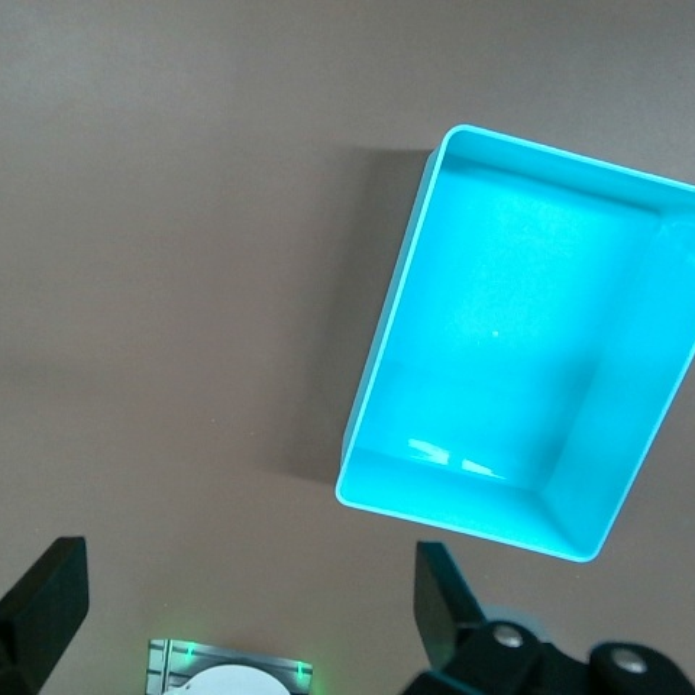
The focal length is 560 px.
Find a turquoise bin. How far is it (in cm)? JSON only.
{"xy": [561, 278], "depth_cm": 51.9}
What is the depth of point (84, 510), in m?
0.61
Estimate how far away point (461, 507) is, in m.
0.50
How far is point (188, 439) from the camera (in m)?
0.58
